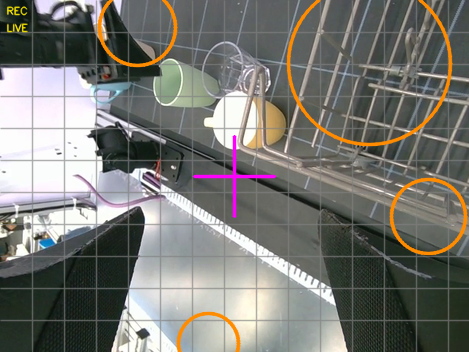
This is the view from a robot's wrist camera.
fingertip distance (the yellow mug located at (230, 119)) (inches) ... 11.0
